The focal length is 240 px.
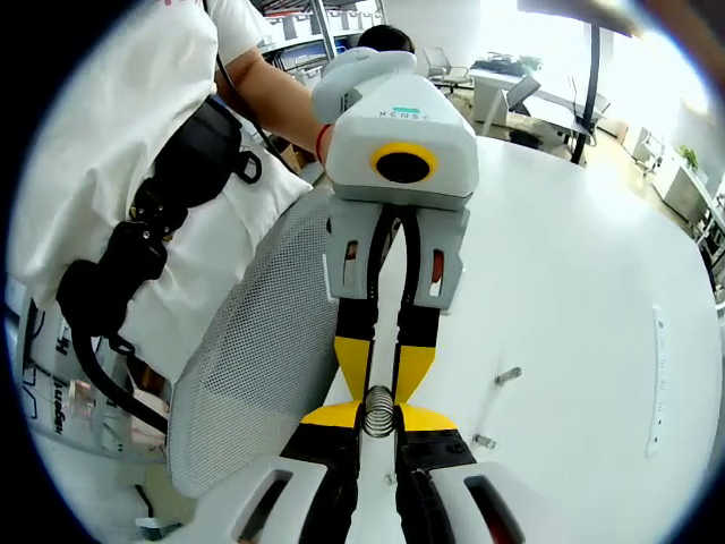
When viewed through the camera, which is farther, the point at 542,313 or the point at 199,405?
the point at 542,313

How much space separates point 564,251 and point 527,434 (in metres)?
0.31

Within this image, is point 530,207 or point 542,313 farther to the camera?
point 530,207

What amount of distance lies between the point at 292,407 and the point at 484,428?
0.25 meters

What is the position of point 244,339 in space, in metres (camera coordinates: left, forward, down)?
(0.146, 0.241, 0.056)

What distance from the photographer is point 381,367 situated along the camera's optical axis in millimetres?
294

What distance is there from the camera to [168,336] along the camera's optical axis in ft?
0.48

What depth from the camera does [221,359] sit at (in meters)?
0.22

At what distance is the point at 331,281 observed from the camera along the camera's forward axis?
0.13 meters

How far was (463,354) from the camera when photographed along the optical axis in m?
0.28

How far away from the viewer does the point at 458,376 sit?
10.63 inches

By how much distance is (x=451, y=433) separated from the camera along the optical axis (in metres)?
0.08

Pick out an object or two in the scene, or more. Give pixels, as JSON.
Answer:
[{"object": "mesh chair", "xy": [259, 340]}]

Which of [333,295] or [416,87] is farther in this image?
[333,295]

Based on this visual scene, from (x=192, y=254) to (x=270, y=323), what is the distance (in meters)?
0.14

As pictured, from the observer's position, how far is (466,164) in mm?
82

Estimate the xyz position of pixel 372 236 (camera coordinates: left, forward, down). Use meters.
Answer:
(0.000, 0.130, -0.030)

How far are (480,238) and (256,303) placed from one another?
345 mm
